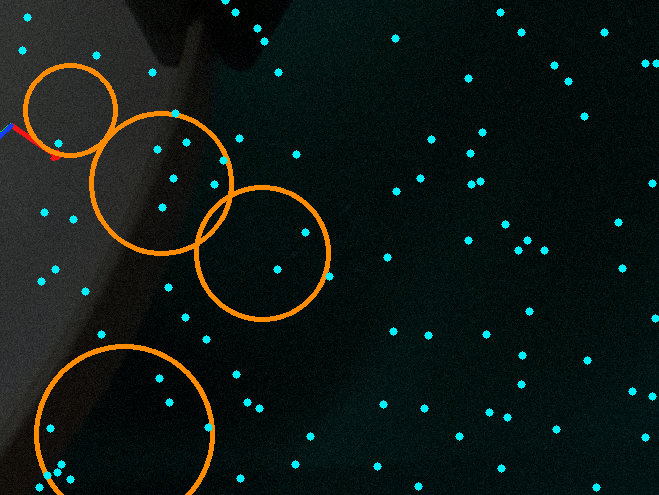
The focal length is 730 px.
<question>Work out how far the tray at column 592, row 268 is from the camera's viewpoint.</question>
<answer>23.5 cm</answer>
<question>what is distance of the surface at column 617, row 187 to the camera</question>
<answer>23.9 cm</answer>
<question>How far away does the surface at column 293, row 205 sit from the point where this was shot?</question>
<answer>24.6 cm</answer>
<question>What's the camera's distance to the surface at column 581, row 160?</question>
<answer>24.1 cm</answer>
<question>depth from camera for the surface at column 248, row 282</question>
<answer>24.2 cm</answer>
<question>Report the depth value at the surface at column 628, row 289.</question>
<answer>23.3 cm</answer>
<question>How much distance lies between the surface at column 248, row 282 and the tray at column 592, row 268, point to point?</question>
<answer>10.5 cm</answer>
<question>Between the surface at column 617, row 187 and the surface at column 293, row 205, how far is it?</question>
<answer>9.8 cm</answer>
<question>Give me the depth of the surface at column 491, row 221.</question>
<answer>24.0 cm</answer>
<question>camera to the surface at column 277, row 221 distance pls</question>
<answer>24.5 cm</answer>
